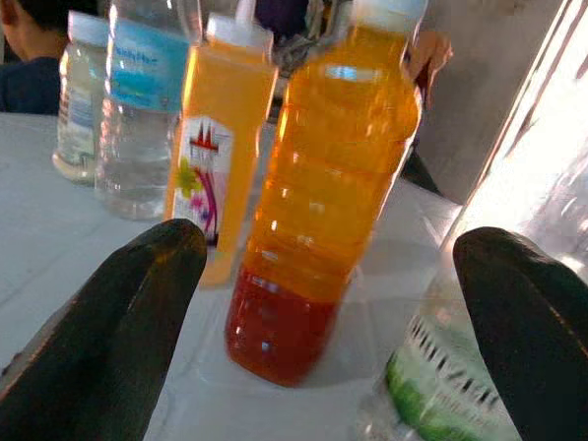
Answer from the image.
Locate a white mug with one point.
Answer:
not in the image
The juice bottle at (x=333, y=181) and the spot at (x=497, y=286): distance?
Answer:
9.7 cm
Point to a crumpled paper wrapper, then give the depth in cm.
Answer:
crumpled paper wrapper not visible
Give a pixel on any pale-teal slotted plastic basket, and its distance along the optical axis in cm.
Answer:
pale-teal slotted plastic basket not found
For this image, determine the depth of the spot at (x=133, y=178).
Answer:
31.7 cm
